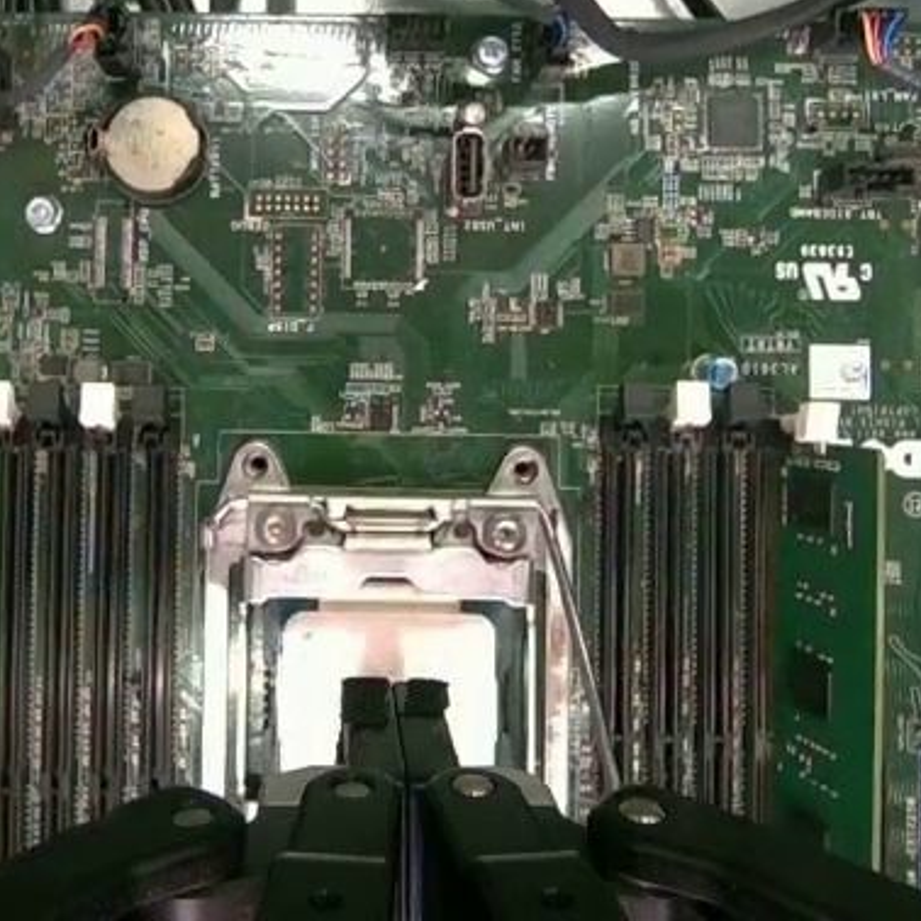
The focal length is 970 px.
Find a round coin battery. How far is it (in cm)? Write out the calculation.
Location: (154, 144)
Edge pixels: (115, 107), (190, 183)
Size in the image = √((190 - 115)² + (183 - 107)²) = 107 px
Actual size ≈ 2.2 cm
Depth = focal length · actual size / size in the image = 970 · 2.2 / 107 = 19.9 cm
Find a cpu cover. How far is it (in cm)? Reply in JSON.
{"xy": [254, 666], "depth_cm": 19.7}
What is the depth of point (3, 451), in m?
0.198
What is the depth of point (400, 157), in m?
0.205
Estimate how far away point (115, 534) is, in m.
0.200
